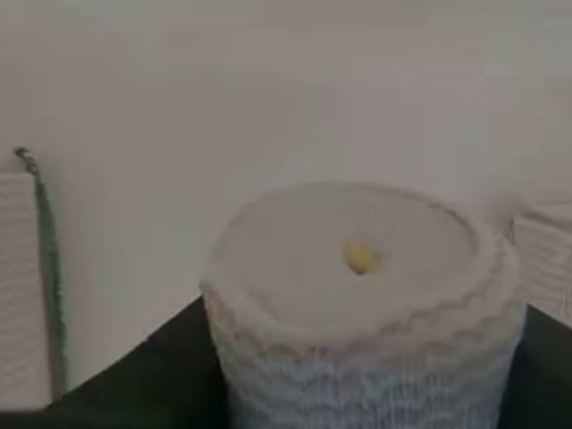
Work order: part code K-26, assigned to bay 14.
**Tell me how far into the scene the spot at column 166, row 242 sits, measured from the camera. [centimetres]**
18.3 centimeters.

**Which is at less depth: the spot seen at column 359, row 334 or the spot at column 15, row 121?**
The spot seen at column 359, row 334.

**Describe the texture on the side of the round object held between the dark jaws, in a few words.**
Wavy, ribbed fabric texture

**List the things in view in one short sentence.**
There is a white fabric-covered cylinder with a yellow spot on top, black gripper jaws on either side of it, a pale textured cloth item with a green edge at the left, and another pale cloth item at the right, all against a plain pale surface.

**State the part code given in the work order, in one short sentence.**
The part code is K-26.

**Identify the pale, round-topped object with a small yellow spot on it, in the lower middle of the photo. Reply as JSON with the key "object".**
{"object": "roll or cylinder covered in white textured fabric"}

